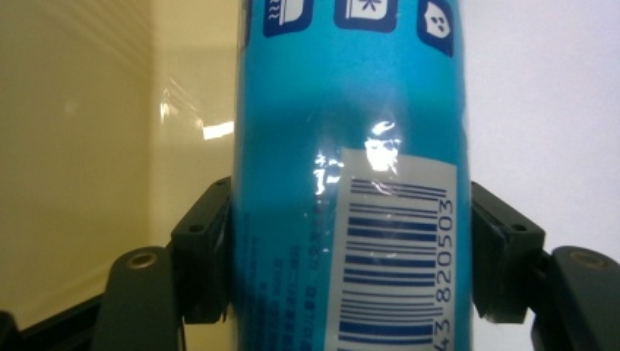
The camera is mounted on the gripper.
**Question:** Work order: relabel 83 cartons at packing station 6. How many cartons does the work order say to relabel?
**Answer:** The work order says to relabel 83 cartons.

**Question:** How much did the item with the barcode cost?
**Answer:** I can't tell its price from the photo.

**Question:** i need the depth for point (513, 34)
(Unit: cm) Reply in plain English.
**Answer:** That's 28.6 cm.

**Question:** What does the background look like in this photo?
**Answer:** The background is a shiny yellowish surface on the left and a plain whitish surface on the right.

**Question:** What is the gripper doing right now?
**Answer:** Its dark fingers are closed around a blue cylindrical container with a barcode on it.

**Question:** Depth estimate for the blue can at (351, 146), please. (Unit: cm) Reply in plain English.
**Answer:** It's 5.9 cm away.

